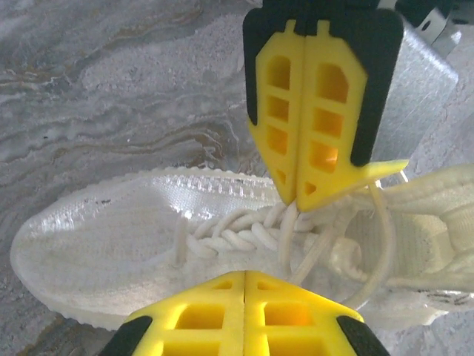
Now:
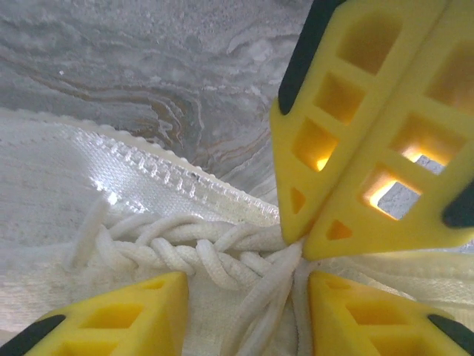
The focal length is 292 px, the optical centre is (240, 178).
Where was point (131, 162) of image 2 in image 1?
[192, 187]
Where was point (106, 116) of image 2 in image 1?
[166, 159]
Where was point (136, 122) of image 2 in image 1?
[188, 154]
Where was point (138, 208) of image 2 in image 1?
[207, 216]
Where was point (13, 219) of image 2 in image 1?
[134, 247]
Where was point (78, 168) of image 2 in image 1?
[160, 202]
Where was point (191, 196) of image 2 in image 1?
[241, 195]
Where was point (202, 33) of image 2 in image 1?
[213, 65]
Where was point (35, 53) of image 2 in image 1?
[108, 134]
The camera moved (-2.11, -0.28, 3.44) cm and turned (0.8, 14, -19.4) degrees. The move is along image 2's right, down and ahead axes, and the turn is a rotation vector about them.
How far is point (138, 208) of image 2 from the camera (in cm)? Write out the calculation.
Match in image 1: (207, 216)
Lens distortion: small
Without the rotation = (207, 216) rotated by (-0.8, -14, 19.4) degrees = (120, 196)
Parallax in x = 120 - 138 = -18 px
Pixels from centre = 120 - 240 = -120 px
Depth = (focal length * move right - pixels from centre * move ahead) / parallax = (292 * (-2.11) - (-120) * 3.44) / (-18) = (-616.12 - (-412.8)) / (-18) = -203.32 / (-18) = 11.3 cm
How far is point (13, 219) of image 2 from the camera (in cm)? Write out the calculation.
Match in image 1: (134, 247)
Lens distortion: small
Without the rotation = (134, 247) rotated by (-0.8, -14, 19.4) degrees = (23, 203)
Parallax in y = 203 - 219 = -16 px
Pixels from centre = 203 - 178 = 25 px
Depth = (focal length * move down - pixels from centre * move ahead) / parallax = (292 * (-0.28) - 25 * 3.44) / (-16) = (-81.76 - 86) / (-16) = -167.76 / (-16) = 10.5 cm
